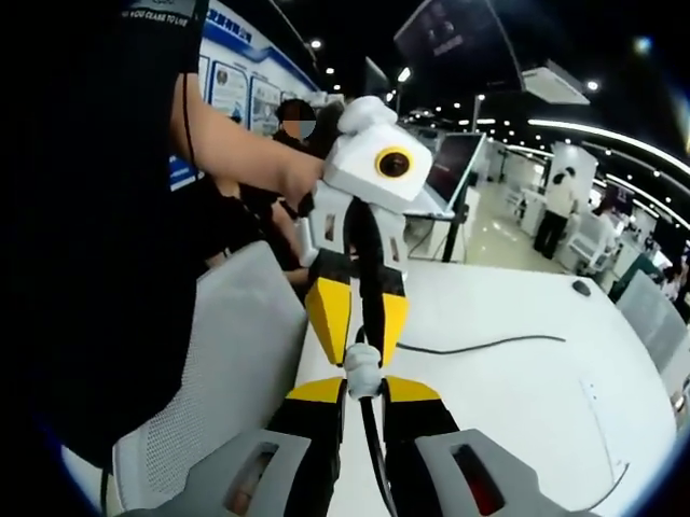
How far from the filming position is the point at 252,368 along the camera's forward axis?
0.275 m

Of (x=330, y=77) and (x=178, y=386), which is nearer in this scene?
(x=178, y=386)

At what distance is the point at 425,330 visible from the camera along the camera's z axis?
409mm

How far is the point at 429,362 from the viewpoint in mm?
345

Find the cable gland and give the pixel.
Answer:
(363, 372)

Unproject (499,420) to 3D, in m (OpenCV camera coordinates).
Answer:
(0.222, 0.234, 0.240)

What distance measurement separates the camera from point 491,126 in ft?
13.717

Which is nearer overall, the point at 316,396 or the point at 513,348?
the point at 316,396

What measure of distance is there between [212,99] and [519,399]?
2268mm

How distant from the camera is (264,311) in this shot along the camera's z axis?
33.1cm

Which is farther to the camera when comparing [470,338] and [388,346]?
[470,338]

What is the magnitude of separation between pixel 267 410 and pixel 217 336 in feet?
0.419

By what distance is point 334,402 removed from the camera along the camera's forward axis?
0.077 meters

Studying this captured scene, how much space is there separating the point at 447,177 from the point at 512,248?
2984 millimetres

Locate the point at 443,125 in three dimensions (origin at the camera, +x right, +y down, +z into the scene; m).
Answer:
(2.158, -3.506, 4.499)

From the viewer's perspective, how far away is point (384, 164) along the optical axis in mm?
147

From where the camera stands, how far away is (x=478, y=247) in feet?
8.769

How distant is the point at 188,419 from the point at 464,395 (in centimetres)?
37.5
